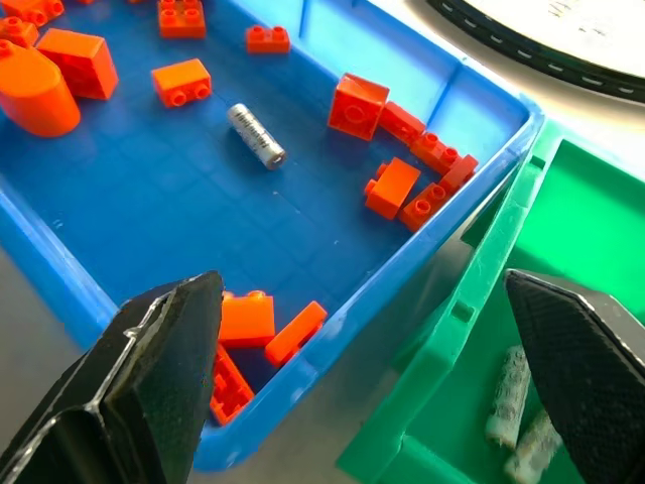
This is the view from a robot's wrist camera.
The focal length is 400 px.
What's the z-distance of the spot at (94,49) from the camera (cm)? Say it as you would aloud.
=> twenty-two centimetres
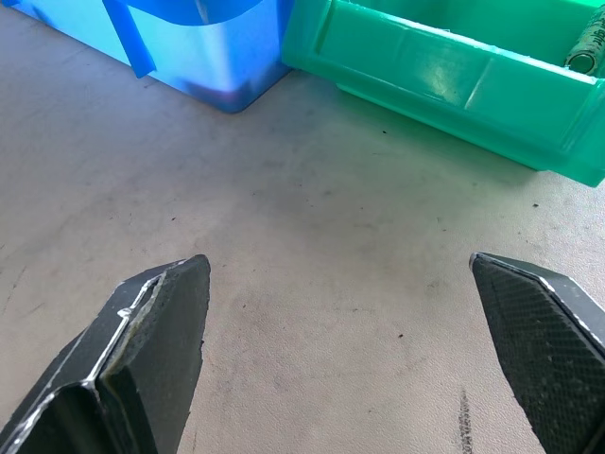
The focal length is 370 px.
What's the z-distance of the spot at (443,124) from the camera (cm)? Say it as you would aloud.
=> fifteen centimetres
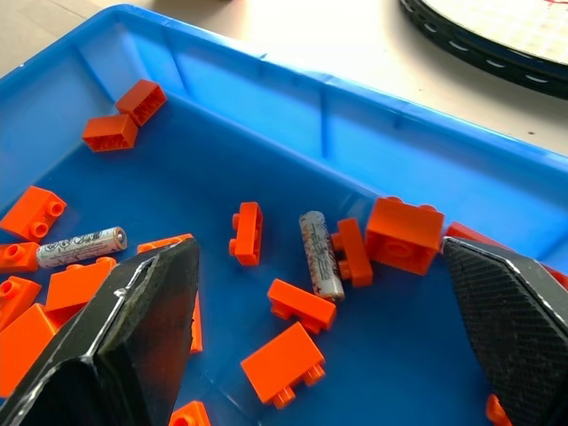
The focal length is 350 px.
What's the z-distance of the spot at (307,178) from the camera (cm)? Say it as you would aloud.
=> twenty centimetres
